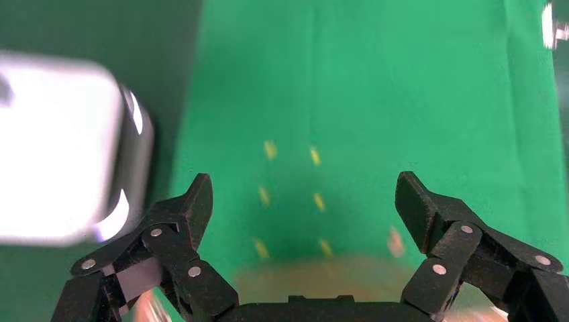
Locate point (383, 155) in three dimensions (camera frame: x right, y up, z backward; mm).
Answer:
(132, 12, -398)

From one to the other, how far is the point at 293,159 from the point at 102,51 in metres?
0.312

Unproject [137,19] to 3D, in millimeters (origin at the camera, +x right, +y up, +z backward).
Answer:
(-216, 210, -422)

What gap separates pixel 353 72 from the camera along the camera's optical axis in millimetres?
416

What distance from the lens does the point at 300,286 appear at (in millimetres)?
355

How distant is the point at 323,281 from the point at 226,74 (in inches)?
11.60

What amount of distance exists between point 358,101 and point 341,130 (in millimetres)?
51

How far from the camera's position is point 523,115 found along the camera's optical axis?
42.8 cm

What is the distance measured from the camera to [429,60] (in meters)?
0.431

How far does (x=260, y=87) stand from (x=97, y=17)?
26.5cm

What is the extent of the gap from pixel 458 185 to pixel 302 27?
12.28 inches

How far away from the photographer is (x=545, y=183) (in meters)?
0.412

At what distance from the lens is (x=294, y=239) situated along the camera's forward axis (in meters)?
0.364

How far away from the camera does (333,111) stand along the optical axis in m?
0.401

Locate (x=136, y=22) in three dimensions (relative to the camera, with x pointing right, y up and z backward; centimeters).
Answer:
(-21.7, 20.6, -42.1)

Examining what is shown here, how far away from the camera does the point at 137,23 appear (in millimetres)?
421

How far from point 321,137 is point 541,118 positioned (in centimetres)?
33.5

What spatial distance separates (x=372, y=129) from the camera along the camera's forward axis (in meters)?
0.403
